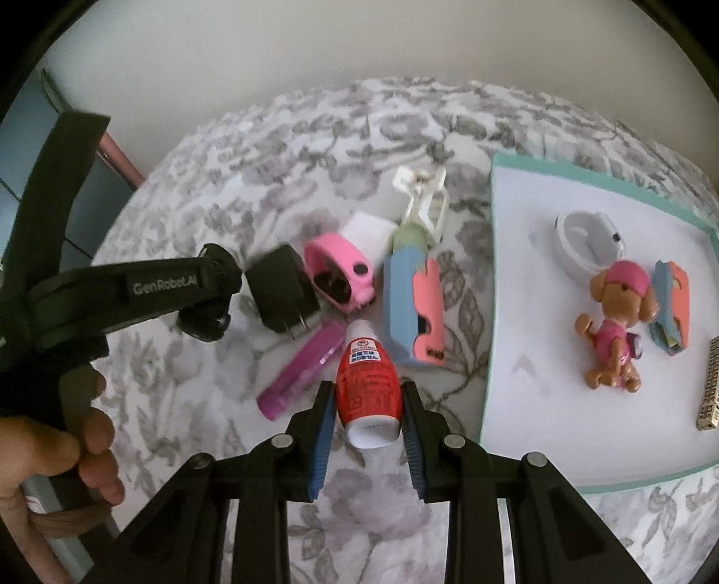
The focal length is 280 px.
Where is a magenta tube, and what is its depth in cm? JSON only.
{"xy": [301, 371], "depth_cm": 17.6}
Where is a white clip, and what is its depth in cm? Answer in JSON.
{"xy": [425, 198], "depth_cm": 17.0}
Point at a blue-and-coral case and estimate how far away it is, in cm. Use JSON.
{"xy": [414, 310], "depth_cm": 15.2}
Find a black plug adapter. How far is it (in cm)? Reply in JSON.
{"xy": [281, 290], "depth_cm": 18.3}
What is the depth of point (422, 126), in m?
0.250
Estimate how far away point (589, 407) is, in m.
0.123
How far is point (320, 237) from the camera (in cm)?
16.9
